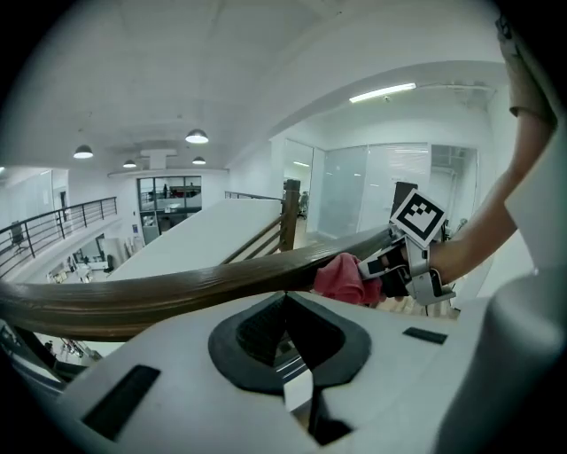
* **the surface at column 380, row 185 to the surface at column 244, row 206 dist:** 2.98 m
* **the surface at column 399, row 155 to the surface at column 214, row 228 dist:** 3.75 m
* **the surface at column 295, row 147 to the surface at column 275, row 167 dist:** 1.16 m
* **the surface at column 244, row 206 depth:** 1.74 m
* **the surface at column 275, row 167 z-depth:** 2.99 m
